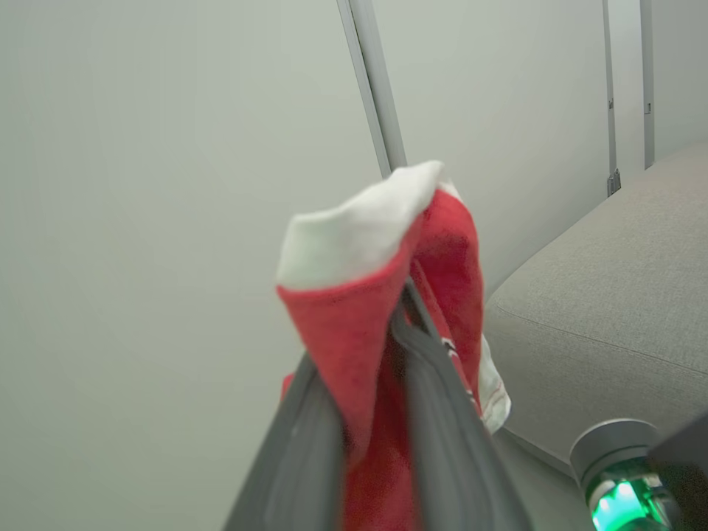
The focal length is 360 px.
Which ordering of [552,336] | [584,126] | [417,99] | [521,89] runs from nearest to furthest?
[552,336], [417,99], [521,89], [584,126]

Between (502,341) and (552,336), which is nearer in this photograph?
(552,336)

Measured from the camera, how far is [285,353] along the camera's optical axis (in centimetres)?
64.4

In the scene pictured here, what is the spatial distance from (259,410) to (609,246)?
64.1cm

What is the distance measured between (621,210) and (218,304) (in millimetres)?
757

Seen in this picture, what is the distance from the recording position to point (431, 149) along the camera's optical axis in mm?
779

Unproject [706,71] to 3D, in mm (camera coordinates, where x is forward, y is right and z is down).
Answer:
(961, 1077, -596)

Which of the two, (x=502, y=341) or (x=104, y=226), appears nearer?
(x=104, y=226)

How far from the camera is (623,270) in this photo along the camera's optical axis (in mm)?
483

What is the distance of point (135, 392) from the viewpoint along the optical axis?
0.521 metres

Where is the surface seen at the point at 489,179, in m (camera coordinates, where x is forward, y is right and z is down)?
(0.914, 0.353, -0.225)

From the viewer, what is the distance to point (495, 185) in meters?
0.932

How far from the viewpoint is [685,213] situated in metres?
0.553

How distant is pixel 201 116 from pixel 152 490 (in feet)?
1.788

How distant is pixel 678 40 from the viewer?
3.231 feet

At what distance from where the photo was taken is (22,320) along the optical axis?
442 mm

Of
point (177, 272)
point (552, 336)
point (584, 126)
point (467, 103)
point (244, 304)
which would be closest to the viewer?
point (552, 336)

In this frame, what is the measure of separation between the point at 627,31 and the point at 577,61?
9.28 inches

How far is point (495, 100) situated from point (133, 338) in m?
0.912

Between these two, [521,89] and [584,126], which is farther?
[584,126]

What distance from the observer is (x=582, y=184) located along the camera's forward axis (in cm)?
122.3

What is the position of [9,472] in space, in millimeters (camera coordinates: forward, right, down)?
(452, -418, 251)

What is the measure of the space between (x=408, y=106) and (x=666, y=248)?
519mm
